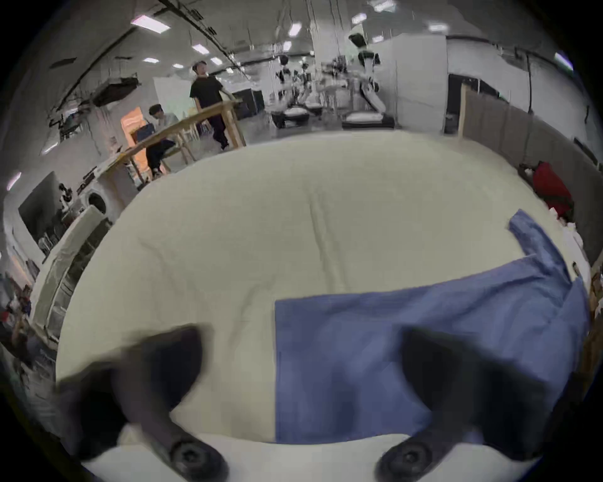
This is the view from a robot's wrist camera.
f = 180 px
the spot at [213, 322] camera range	17 centimetres
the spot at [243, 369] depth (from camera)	13 centimetres
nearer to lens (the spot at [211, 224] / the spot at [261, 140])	the spot at [211, 224]
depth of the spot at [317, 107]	351 centimetres
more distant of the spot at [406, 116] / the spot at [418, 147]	the spot at [406, 116]
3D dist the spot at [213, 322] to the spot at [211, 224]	19 centimetres
